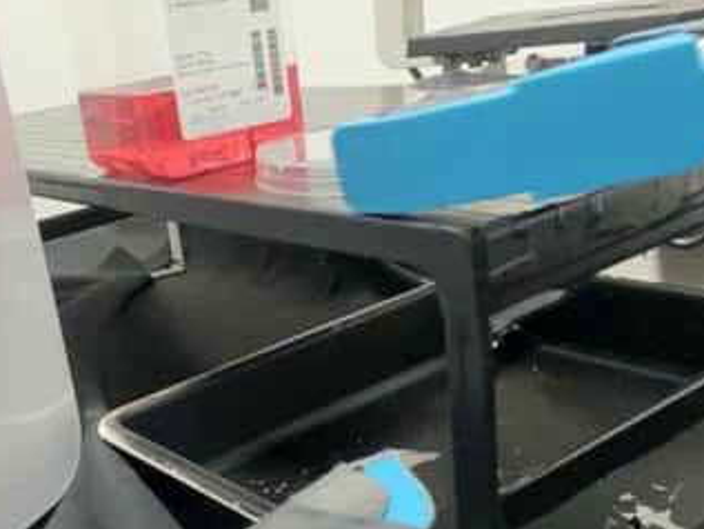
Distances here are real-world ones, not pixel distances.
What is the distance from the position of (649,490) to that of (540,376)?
0.120 meters

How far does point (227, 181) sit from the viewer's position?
343 mm

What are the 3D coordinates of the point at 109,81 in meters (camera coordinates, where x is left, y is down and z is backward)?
(0.089, -0.067, -0.367)

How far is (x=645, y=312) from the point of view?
1.650ft

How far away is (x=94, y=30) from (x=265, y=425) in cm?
19.2

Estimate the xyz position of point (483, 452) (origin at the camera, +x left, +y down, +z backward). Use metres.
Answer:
(-0.033, 0.047, -0.248)

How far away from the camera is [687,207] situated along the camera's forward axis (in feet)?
0.959

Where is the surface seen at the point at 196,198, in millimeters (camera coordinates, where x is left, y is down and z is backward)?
(51, -22, -328)

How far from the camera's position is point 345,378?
492 mm

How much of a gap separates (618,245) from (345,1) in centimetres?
87.9

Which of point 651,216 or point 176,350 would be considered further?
point 176,350

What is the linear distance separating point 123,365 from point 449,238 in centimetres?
39.1

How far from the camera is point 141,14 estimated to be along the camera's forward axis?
1.142 ft

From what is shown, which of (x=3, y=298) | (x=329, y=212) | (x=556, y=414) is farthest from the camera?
(x=556, y=414)

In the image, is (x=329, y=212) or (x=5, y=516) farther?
(x=5, y=516)

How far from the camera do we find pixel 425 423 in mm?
472

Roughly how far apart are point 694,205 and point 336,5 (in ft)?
2.831

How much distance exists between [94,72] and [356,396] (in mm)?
208

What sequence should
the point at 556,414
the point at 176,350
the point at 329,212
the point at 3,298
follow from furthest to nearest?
1. the point at 176,350
2. the point at 556,414
3. the point at 3,298
4. the point at 329,212

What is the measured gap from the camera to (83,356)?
611 millimetres

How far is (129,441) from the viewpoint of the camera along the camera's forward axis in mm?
390

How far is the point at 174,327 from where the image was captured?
643mm

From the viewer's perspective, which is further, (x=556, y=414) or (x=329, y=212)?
(x=556, y=414)
